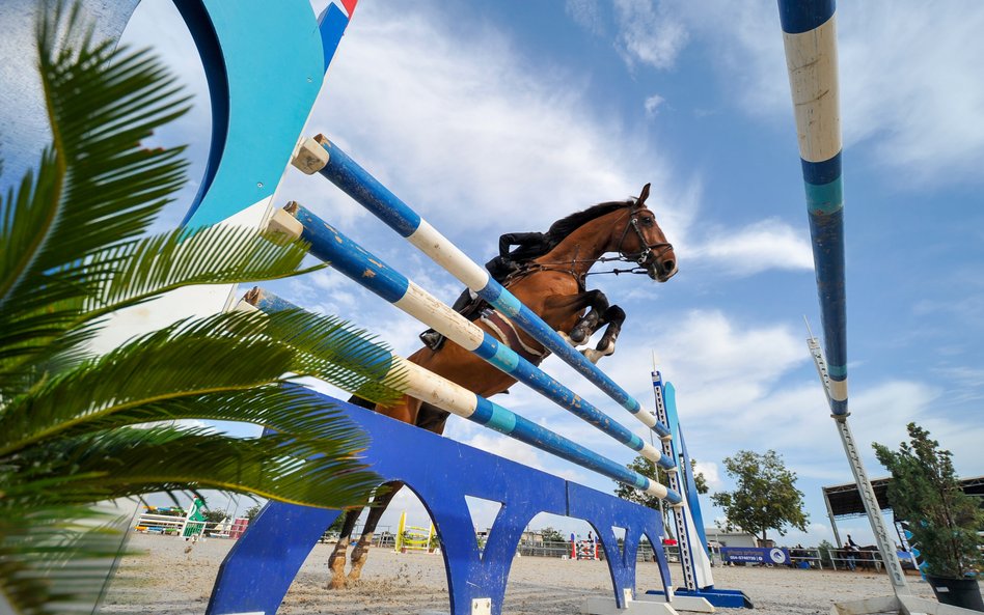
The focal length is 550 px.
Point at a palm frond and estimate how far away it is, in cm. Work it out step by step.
Location: (205, 464)
Edge pixels: (24, 460), (379, 479)
Size in pixels = sqrt((379 - 24)**2 + (479 - 460)**2) = 356 px
True size ~ 55.8 cm
Depth = focal length * true size / size in pixels = 550 * 55.8 / 356 = 86.2 cm
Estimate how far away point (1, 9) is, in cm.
109.5
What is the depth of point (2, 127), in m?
1.059
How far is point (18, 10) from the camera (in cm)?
111.3
